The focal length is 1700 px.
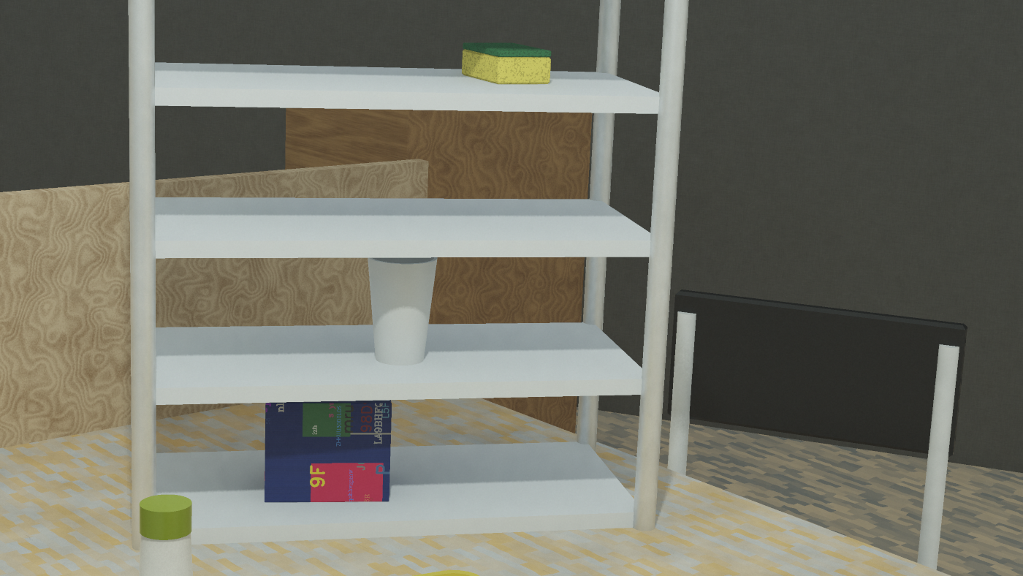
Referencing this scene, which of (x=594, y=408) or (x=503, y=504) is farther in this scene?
(x=594, y=408)

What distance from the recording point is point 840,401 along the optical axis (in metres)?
2.455

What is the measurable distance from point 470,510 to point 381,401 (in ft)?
0.441

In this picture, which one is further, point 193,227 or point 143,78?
point 193,227

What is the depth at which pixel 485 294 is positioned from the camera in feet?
12.280

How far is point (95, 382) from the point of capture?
184.1 centimetres

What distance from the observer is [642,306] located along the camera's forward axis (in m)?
4.747

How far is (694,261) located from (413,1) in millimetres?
1085

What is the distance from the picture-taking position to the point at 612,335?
15.733 feet

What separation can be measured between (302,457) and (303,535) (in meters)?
0.080

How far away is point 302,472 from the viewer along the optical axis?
5.282ft

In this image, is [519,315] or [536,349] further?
[519,315]

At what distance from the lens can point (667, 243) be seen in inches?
61.57

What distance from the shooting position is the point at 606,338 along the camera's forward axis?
1.744 meters

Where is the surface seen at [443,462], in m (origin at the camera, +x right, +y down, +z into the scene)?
(-0.070, 0.180, 1.751)

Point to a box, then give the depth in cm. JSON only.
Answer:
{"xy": [327, 451], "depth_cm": 160.9}

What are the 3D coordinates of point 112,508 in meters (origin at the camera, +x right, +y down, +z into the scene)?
(-0.382, 0.211, 1.624)

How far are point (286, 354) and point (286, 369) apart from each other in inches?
2.15
